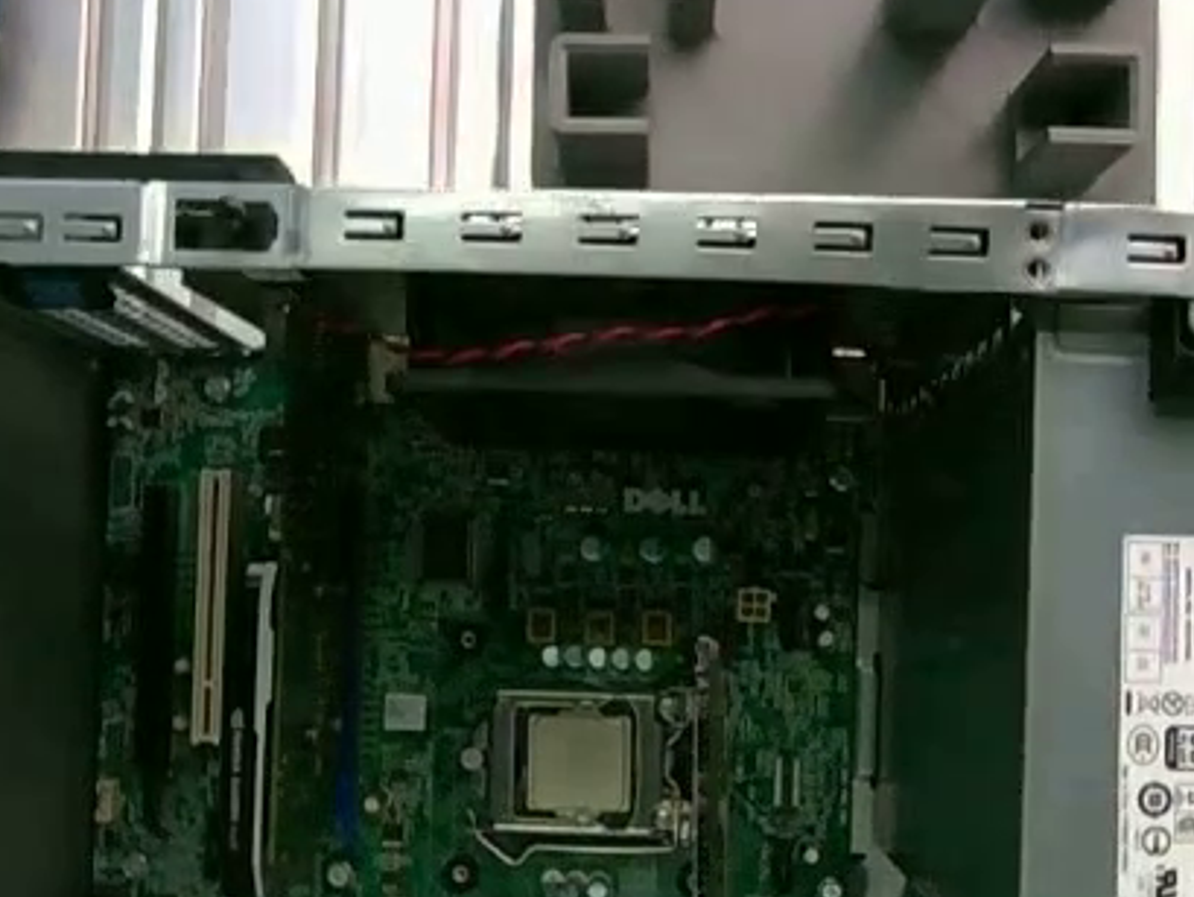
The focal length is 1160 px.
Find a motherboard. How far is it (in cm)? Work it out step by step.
Pixel: (436, 682)
Opposite edges: (99, 732), (854, 768)
Span in pixels = √((854 - 99)² + (768 - 732)²) = 756 px
Physical span ≈ 24.2 cm
Depth = focal length × physical span / span in pixels = 1160 × 24.2 / 756 = 37.1 cm
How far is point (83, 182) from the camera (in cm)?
21.7
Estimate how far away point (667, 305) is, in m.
0.225
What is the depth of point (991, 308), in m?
0.231
